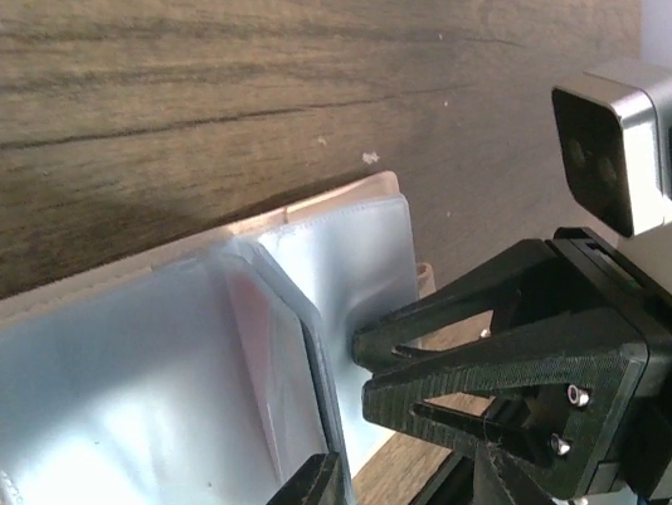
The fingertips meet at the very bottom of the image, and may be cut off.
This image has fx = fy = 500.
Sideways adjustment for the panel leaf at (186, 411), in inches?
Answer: Estimate: 2.3 inches to the left.
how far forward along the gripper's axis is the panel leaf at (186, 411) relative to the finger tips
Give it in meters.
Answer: About 0.031 meters, forward only.
